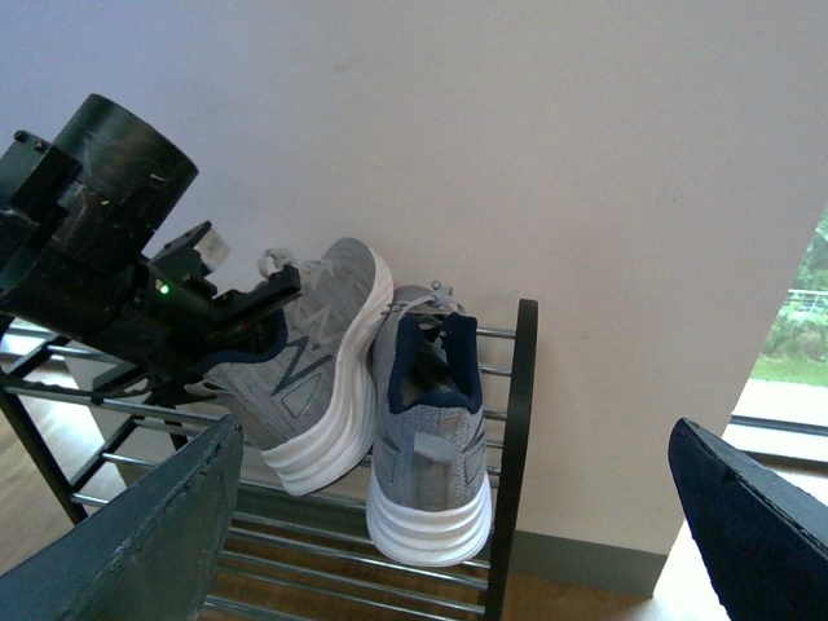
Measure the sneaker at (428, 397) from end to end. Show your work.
True size ~ 19.7 cm
Edge pixels: (428, 290), (428, 566)
Size in the image = 566 - 290 = 276 px
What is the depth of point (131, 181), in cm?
25.9
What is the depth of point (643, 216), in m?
0.482
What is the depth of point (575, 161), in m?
0.467
